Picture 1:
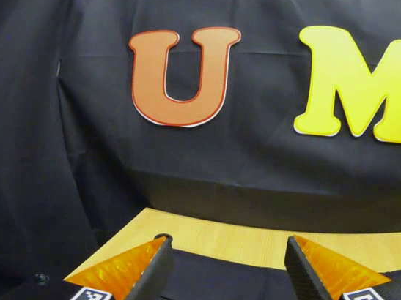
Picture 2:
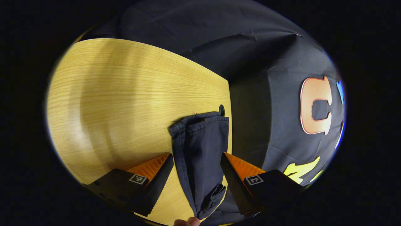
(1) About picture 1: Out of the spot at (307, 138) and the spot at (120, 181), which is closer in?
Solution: spot at (307, 138)
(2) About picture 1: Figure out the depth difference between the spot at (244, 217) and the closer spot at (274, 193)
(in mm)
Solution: 83
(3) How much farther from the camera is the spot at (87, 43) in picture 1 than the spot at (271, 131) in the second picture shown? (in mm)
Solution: 249
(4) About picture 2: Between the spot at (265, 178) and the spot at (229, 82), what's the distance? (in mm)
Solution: 457
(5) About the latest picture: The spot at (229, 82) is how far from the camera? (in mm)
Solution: 438
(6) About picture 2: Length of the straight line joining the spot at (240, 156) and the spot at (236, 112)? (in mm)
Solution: 263
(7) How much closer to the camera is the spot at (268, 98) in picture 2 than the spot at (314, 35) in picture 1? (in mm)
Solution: 73
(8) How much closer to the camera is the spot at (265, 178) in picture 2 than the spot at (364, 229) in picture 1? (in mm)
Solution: 453
